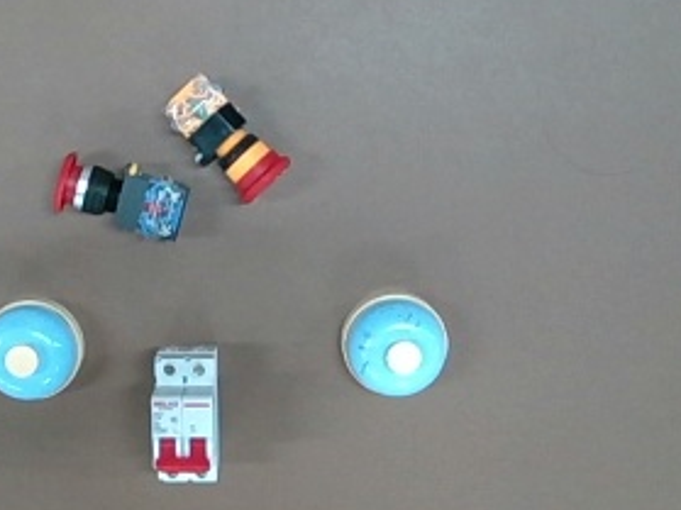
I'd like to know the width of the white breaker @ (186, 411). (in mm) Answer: The white breaker @ (186, 411): about 38 mm.
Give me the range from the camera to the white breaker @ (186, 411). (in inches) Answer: Approximately 21.3 in.
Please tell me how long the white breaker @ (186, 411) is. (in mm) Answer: 78 mm.
